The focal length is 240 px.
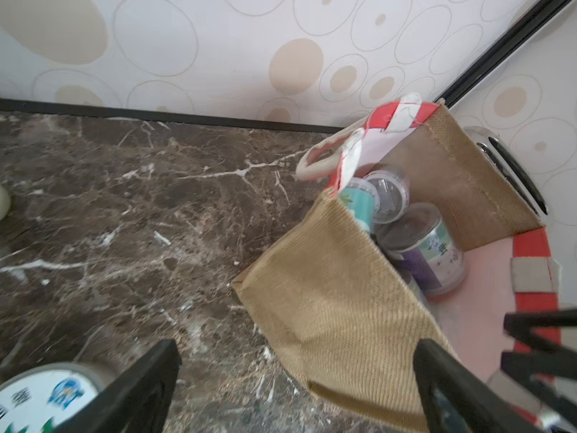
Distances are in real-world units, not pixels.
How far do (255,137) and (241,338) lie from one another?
32.8cm

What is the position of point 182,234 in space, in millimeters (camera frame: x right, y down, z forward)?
(-148, 24, 345)

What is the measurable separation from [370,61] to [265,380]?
21.55 inches

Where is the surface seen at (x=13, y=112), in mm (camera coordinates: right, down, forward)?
(-357, -127, 325)

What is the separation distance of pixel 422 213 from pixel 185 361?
0.335m

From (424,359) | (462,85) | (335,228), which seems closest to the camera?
(424,359)

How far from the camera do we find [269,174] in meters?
0.445

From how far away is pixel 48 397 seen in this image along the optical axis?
179 mm

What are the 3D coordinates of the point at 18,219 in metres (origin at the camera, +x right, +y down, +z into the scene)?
(-0.306, 0.003, 0.283)

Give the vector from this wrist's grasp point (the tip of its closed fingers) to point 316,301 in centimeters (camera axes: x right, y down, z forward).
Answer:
(2.2, 1.9, 11.5)

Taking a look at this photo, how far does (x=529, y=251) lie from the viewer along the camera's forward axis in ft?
0.845

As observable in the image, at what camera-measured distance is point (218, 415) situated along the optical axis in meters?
0.279

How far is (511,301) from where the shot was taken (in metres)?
0.256

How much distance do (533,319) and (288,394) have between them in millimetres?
271

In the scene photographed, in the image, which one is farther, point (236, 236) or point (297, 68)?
point (297, 68)

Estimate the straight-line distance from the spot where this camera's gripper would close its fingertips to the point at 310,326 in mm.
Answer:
149

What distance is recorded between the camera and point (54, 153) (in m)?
0.325

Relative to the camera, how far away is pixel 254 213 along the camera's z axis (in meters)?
0.401

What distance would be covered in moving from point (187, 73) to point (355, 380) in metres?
0.456

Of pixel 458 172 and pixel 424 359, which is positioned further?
pixel 458 172

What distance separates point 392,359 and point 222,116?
467mm

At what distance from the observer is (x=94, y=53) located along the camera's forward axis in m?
0.336

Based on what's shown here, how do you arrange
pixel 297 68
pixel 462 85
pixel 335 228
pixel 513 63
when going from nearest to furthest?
pixel 335 228, pixel 297 68, pixel 513 63, pixel 462 85

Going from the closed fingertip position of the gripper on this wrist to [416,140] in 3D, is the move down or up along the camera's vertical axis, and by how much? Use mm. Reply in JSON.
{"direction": "up", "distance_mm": 141}

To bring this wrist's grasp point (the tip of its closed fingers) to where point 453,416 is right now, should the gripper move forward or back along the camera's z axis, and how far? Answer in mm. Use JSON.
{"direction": "back", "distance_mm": 18}

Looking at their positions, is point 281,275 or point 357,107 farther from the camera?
point 357,107

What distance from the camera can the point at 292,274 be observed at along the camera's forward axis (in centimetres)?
21.8
